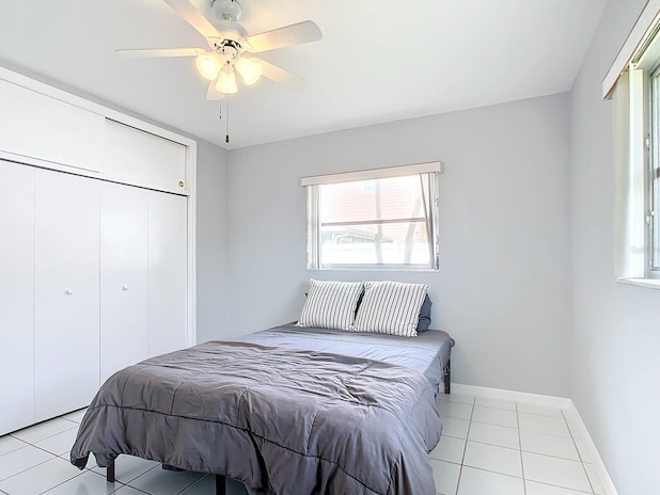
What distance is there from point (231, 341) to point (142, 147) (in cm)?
204

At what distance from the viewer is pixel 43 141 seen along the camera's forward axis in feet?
8.41

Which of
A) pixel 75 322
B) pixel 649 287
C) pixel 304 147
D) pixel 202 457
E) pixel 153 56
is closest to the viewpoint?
pixel 649 287

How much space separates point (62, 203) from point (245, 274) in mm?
1848

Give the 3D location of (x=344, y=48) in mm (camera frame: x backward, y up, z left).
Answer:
(-2205, 1200, -86)

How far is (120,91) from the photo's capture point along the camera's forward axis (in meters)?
2.79

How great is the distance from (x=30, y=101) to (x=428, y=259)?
3.24m

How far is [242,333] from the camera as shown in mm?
4100

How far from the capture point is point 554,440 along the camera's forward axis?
2.30 m

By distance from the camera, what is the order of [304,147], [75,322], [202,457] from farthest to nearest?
[304,147] > [75,322] > [202,457]

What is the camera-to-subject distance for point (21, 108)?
2.46 m

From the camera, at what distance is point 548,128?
284 cm

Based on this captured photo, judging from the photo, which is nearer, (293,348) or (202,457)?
(202,457)

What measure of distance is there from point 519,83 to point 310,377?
98.8 inches

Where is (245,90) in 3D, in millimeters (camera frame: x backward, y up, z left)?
(-2769, 1194, 645)

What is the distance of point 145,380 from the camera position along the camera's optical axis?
177cm

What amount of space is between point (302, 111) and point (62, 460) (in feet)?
9.67

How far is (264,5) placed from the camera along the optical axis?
71.7 inches

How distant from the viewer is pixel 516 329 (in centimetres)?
292

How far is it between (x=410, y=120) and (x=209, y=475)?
10.1 ft

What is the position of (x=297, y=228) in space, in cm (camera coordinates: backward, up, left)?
(-383, 20, 34)

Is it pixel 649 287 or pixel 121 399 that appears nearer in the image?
pixel 649 287
